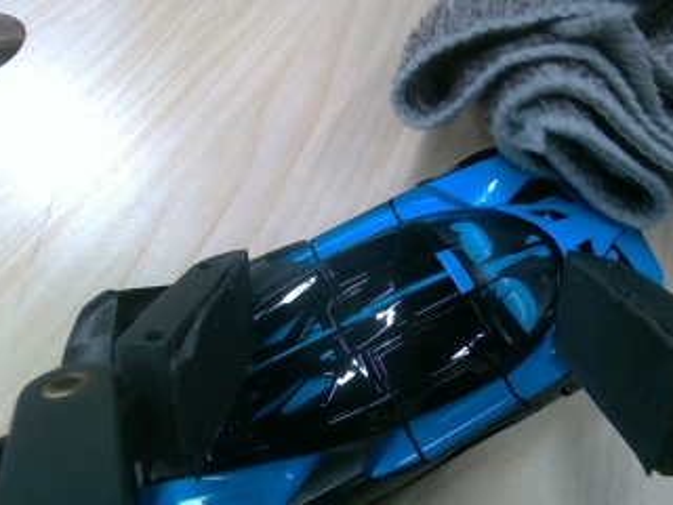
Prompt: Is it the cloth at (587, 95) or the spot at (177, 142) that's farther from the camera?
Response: the spot at (177, 142)

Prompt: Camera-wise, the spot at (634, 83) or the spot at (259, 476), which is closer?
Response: the spot at (259, 476)

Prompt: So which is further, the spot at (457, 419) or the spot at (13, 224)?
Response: the spot at (13, 224)

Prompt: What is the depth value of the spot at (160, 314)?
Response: 70 mm

